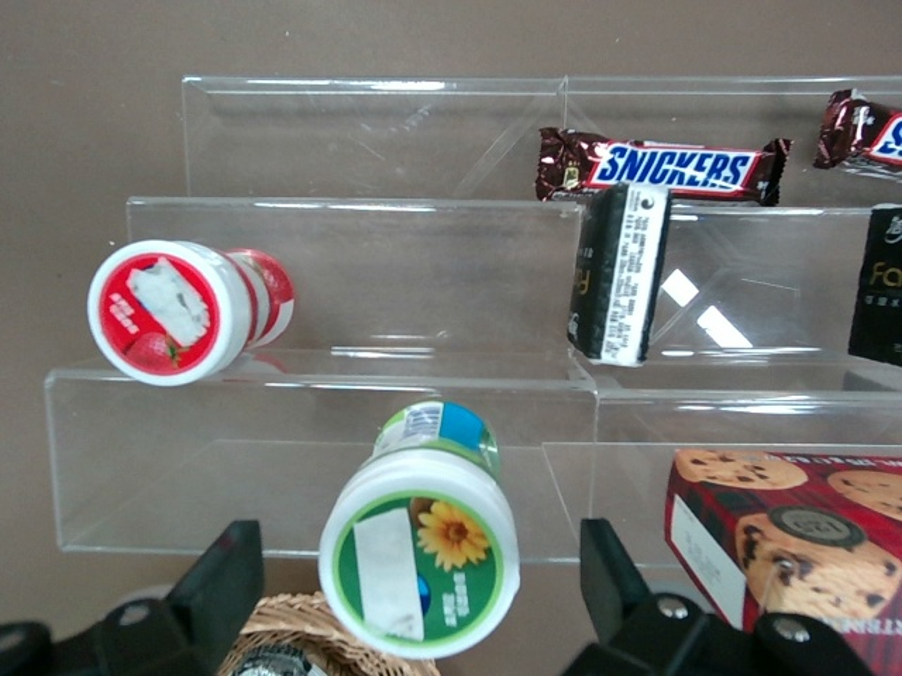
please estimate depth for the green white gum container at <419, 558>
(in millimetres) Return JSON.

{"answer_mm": 143}

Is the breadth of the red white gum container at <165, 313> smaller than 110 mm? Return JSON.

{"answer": true}

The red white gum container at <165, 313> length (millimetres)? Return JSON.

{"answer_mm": 87}

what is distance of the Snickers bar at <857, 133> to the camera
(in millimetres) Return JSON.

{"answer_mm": 311}

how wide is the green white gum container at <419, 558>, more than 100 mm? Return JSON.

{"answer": false}

